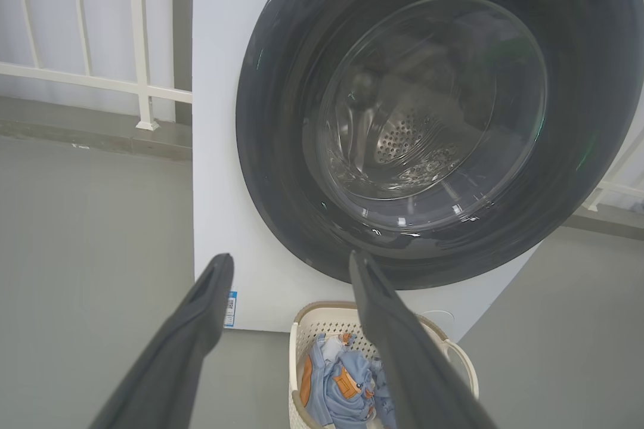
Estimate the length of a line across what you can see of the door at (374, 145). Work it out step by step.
Actual size ≈ 46.2 cm
Edges: (237, 145), (620, 145)
Size in the image = 620 − 237 = 383 px
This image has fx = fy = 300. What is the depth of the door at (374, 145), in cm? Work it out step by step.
Depth = focal length × actual size / size in the image = 300 × 46.2 / 383 = 36.2 cm
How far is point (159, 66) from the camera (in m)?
0.972
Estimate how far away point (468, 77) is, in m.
0.374
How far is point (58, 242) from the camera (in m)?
0.677
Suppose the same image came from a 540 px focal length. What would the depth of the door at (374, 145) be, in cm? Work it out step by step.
Depth = focal length × actual size / size in the image = 540 × 46.2 / 383 = 65.1 cm
